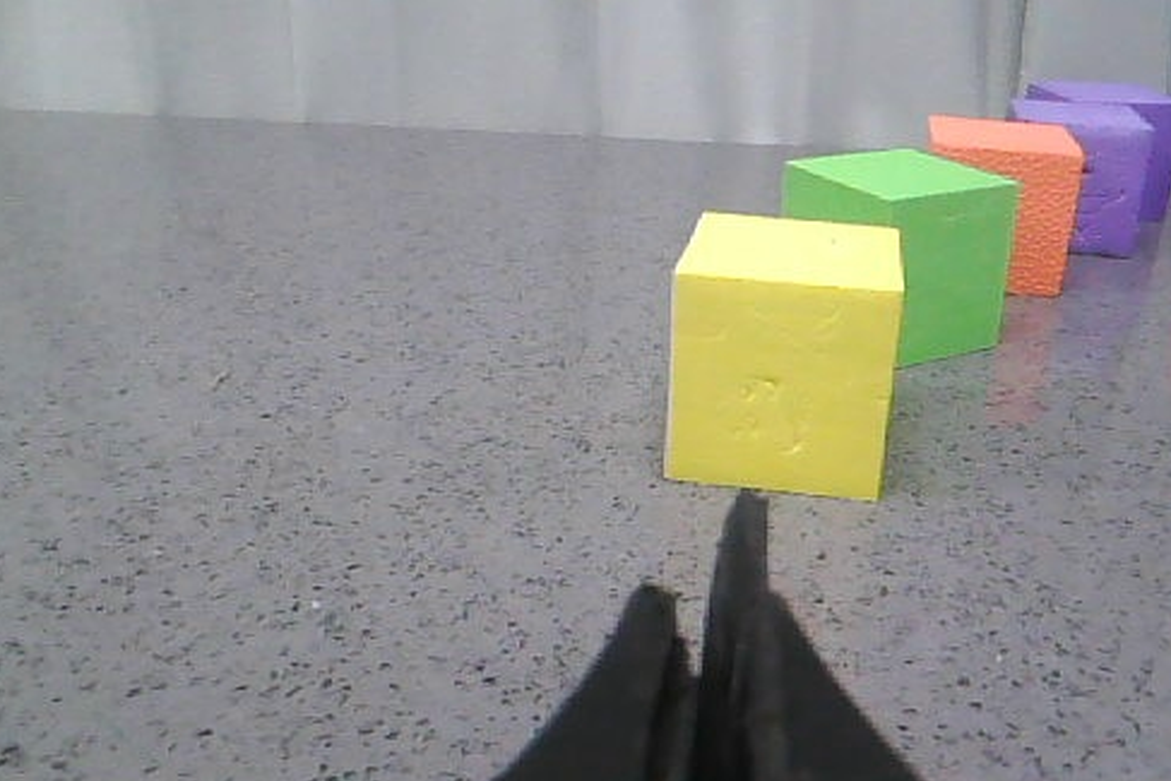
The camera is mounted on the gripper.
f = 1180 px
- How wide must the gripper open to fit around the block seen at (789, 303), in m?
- 0.059 m wide.
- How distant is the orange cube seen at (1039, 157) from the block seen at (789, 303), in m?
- Around 0.214 m.
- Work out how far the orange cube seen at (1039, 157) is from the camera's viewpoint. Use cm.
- The camera is 47.4 cm from the orange cube seen at (1039, 157).
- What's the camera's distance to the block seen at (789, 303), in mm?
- About 306 mm from the camera.
